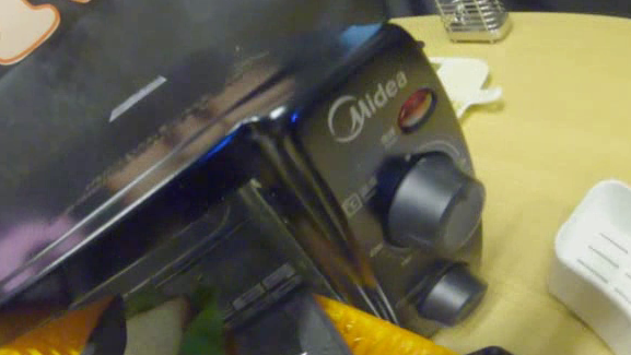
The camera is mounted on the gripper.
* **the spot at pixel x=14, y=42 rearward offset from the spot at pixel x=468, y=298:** 19.2 centimetres
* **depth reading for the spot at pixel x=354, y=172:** 10.8 centimetres
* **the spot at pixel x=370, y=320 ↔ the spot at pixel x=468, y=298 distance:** 5.8 centimetres
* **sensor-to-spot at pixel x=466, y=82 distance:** 36.9 centimetres
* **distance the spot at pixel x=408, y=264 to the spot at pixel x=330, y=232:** 4.8 centimetres
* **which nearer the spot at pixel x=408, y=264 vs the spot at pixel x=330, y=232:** the spot at pixel x=330, y=232
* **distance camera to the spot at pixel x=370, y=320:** 12.2 centimetres
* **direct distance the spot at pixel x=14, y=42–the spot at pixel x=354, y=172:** 53.4 centimetres
